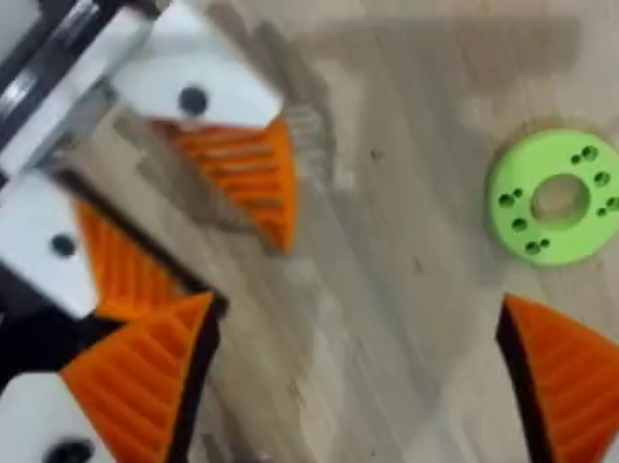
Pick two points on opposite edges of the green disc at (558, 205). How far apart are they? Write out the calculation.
Real span ~ 8.8 cm
Endpoints: (558, 130), (558, 264)
Apparent span = 264 - 130 = 134 px
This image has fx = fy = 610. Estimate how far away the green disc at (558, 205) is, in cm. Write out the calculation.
Distance = focal length * real span / apparent span = 610 * 8.8 / 134 = 40.1 cm
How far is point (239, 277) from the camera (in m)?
0.45
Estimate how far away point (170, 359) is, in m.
0.15
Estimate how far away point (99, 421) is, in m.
0.13
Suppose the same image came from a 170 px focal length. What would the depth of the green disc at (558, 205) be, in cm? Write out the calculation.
Distance = focal length * real span / apparent span = 170 * 8.8 / 134 = 11.2 cm
